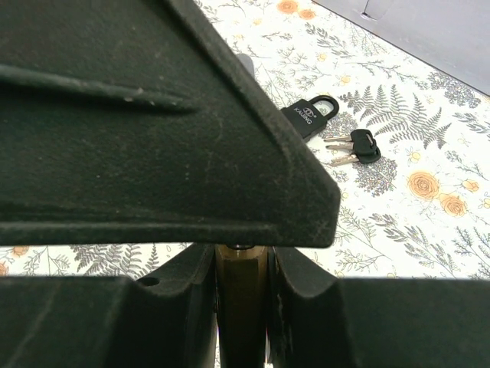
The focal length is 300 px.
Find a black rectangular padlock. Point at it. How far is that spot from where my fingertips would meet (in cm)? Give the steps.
Where the fingertips would meet: pixel (242, 226), depth ≈ 14.9 cm
Black rectangular padlock: pixel (303, 115), depth ≈ 40.4 cm
Ahead = object depth − fingertip depth = 40.4 − 14.9 = 25.5 cm
Right of the fingertips ≈ 8.0 cm
Down from the fingertips ≈ -11.6 cm
Distance = √(ahead² + right² + down²) = √(25.5² + 8.0² + (-11.6)²) = 29.1 cm
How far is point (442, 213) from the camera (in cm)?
36.2
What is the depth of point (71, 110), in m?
0.05
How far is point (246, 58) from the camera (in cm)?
48.8
